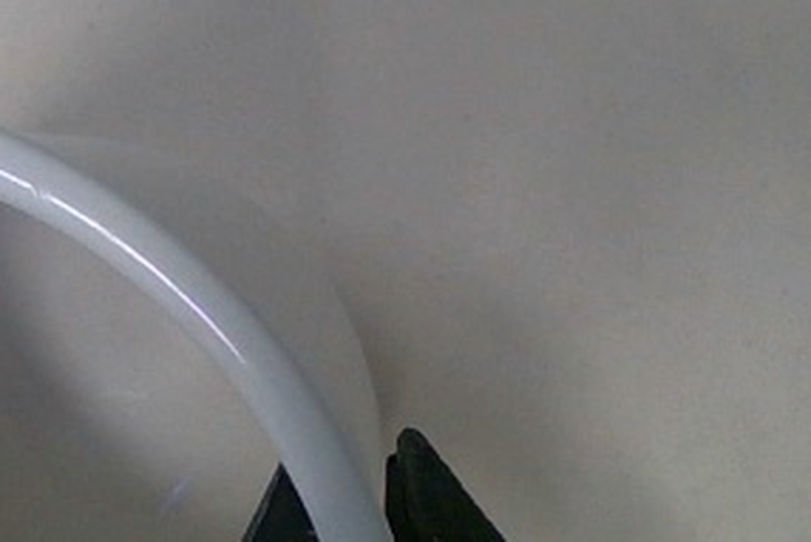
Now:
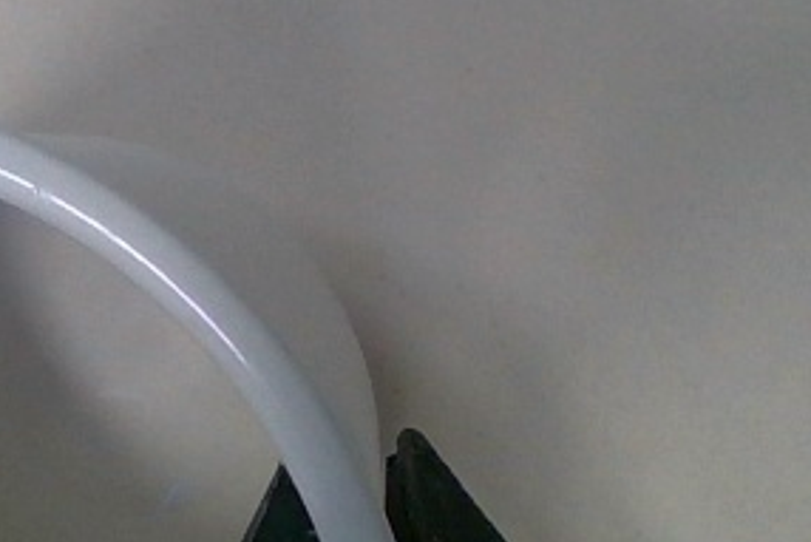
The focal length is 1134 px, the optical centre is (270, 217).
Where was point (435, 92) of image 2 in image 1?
[367, 42]
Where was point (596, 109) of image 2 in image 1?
[520, 47]
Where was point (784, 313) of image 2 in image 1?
[712, 226]
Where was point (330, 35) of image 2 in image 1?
out of view
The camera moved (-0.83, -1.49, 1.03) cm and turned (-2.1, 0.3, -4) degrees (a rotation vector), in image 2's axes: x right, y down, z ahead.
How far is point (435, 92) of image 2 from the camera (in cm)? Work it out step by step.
Match in image 1: (367, 42)
Lens distortion: small
Without the rotation = (367, 42) rotated by (2.1, -0.3, 4) degrees = (375, 6)
Parallax in y = 6 − 92 = -86 px
Pixels from centre = 6 − 217 = -211 px
Depth = (focal length × move down − pixels from centre × move ahead) ÷ parallax = (1134 × (-1.49) − (-211) × 1.03) ÷ (-86) = (-1689.66 − (-217.33)) ÷ (-86) = -1472.33 ÷ (-86) = 17.1 cm
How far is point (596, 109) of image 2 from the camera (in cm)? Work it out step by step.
Match in image 1: (520, 47)
Lens distortion: small
Without the rotation = (520, 47) rotated by (2.1, -0.3, 4) degrees = (528, 22)
Parallax in y = 22 − 109 = -87 px
Pixels from centre = 22 − 217 = -195 px
Depth = (focal length × move down − pixels from centre × move ahead) ÷ parallax = (1134 × (-1.49) − (-195) × 1.03) ÷ (-87) = (-1689.66 − (-200.85)) ÷ (-87) = -1488.81 ÷ (-87) = 17.1 cm
